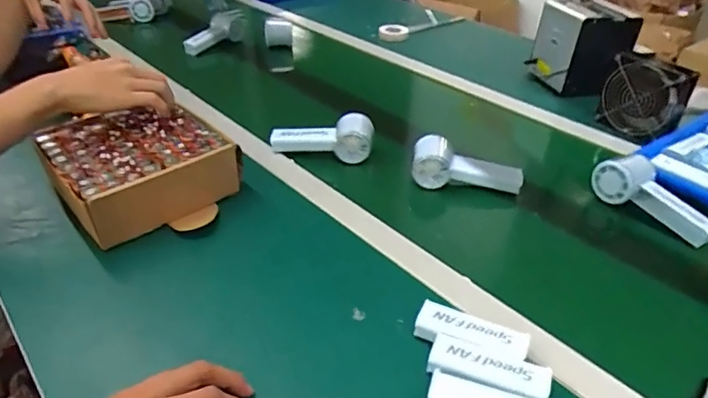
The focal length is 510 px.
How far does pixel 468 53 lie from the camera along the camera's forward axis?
1.35 meters

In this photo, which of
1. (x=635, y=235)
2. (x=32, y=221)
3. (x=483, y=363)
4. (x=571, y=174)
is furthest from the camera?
(x=571, y=174)

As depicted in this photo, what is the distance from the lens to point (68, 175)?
0.57m

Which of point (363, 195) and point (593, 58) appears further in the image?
point (593, 58)

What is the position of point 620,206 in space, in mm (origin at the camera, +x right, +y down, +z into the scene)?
(357, 10, 681)

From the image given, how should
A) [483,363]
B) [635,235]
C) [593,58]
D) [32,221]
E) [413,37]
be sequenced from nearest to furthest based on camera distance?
[483,363], [32,221], [635,235], [593,58], [413,37]

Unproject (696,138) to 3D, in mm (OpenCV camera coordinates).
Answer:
(530, -94, 787)

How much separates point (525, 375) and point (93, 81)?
56.8 cm

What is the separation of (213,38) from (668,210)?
0.93m

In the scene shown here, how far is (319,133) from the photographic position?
0.77 meters

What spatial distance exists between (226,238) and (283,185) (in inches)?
4.90

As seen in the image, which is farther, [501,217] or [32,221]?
[501,217]

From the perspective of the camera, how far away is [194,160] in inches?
23.98

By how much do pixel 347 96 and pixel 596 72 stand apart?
1.716ft

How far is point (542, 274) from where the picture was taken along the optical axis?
0.77 m

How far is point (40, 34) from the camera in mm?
998

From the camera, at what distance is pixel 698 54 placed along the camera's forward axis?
2107 mm

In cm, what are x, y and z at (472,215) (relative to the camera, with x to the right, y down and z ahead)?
(17.5, 2.4, 74.9)

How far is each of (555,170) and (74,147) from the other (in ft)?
2.99

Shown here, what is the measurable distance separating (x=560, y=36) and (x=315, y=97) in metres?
0.54

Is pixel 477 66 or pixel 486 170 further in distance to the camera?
pixel 477 66

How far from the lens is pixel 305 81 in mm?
1197

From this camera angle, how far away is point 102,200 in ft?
1.79
